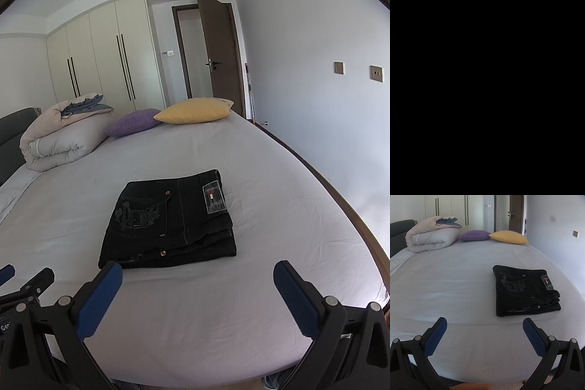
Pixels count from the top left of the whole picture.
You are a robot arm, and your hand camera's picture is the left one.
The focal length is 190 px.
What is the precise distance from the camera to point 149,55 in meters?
2.130

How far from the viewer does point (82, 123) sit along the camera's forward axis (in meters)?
0.975

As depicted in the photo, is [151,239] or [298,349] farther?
[151,239]

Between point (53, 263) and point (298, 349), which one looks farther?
point (53, 263)

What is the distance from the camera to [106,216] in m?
0.455

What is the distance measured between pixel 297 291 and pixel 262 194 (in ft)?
1.178

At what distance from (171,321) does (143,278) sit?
0.307 feet

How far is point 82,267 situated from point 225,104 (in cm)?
109.6

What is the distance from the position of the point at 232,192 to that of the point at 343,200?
1.370 meters

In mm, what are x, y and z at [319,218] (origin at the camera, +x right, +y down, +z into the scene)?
(263, 46, 325)

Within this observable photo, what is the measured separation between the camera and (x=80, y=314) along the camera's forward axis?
0.193ft

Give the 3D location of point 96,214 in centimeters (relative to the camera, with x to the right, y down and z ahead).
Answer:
(-27.8, 5.1, 47.1)

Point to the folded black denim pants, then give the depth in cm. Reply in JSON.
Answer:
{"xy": [168, 224], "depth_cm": 35.0}

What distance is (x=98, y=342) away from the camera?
18.8 centimetres

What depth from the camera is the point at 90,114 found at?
105.4cm

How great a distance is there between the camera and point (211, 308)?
22.9cm

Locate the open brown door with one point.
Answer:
(219, 55)

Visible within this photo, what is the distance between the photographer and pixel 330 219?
316 mm
